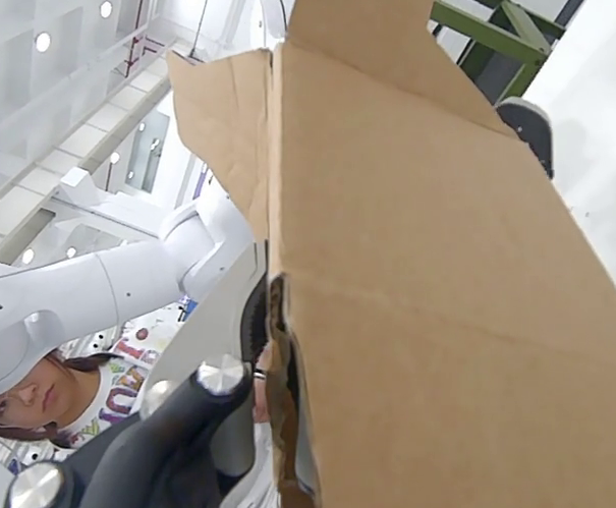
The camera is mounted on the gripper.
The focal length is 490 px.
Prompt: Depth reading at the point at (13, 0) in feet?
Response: 14.9

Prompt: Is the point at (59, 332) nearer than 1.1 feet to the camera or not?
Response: No

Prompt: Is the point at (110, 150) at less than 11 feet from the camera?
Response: No

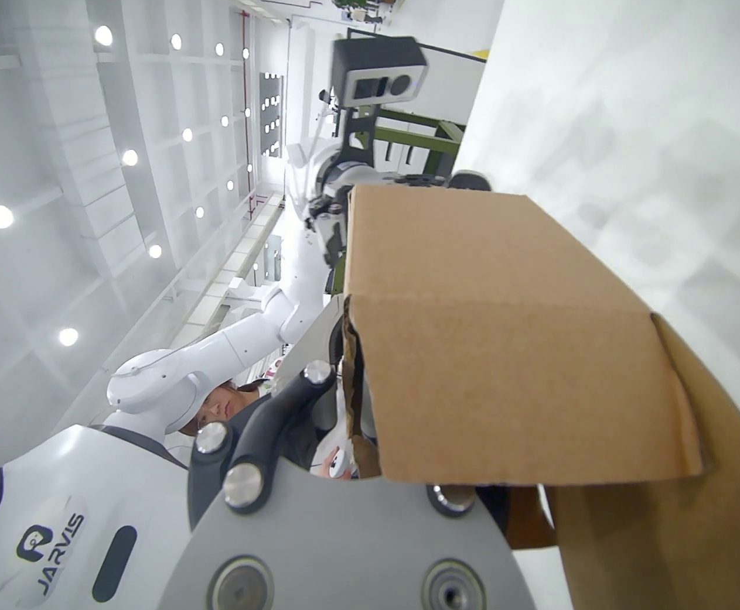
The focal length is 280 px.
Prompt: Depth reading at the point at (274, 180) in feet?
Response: 21.0

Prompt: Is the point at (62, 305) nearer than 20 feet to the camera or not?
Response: Yes

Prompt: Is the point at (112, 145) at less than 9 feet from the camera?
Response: No

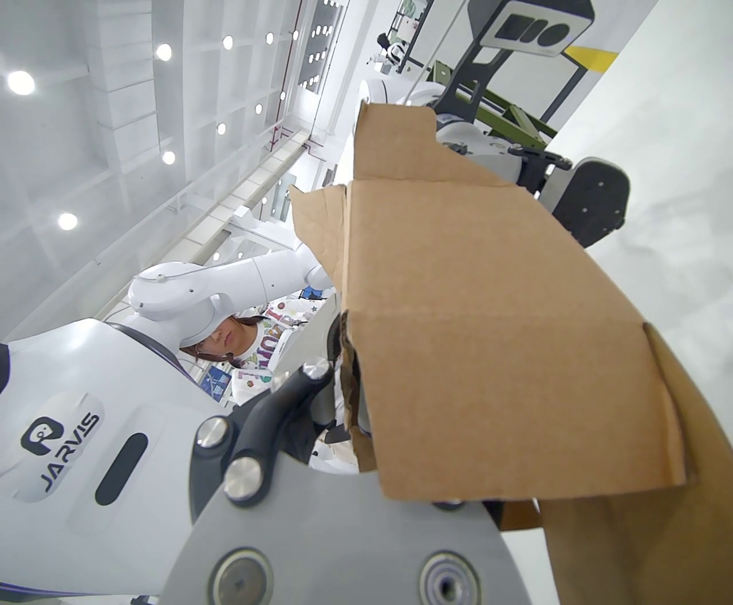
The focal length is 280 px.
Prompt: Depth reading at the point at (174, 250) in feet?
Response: 16.2

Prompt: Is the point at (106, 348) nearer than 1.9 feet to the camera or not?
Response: Yes

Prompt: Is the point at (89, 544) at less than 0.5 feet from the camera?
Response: No

